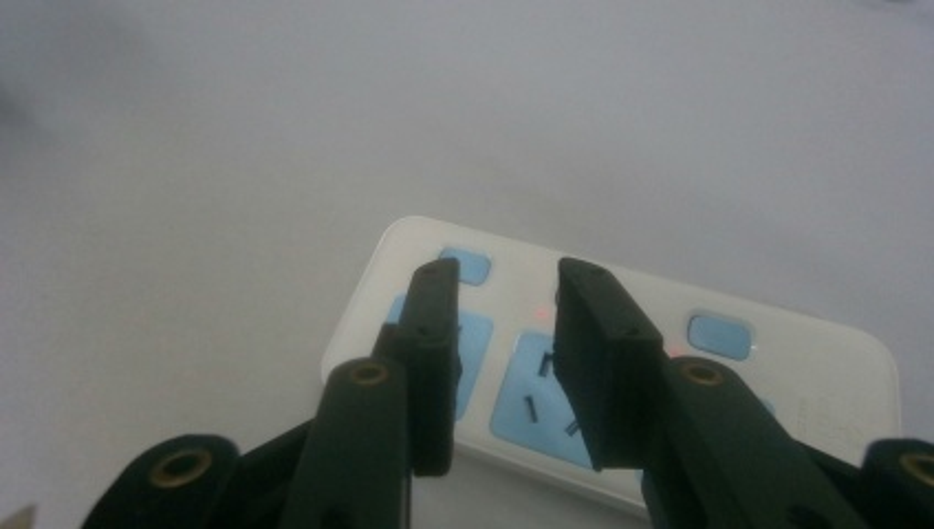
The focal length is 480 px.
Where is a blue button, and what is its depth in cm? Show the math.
Location: (719, 336)
Edge pixels: (688, 329), (750, 343)
Size in the image = √((750 - 688)² + (343 - 329)²) = 64 px
Physical size ≈ 1.9 cm
Depth = focal length × physical size / size in the image = 480 × 1.9 / 64 = 14.2 cm
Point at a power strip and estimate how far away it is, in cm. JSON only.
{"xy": [811, 364], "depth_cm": 14.2}
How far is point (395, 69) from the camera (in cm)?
25.6
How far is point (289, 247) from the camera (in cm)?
20.8
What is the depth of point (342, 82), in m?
0.254
